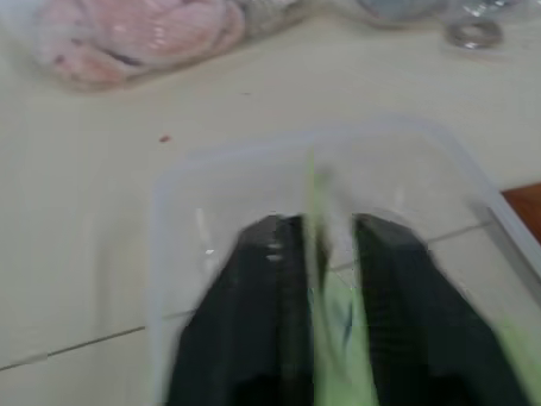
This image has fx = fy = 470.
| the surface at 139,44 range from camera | 352 mm |
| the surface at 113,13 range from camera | 354 mm |
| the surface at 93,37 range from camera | 352 mm |
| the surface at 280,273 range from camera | 74 mm |
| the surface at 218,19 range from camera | 360 mm |
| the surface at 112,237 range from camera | 263 mm |
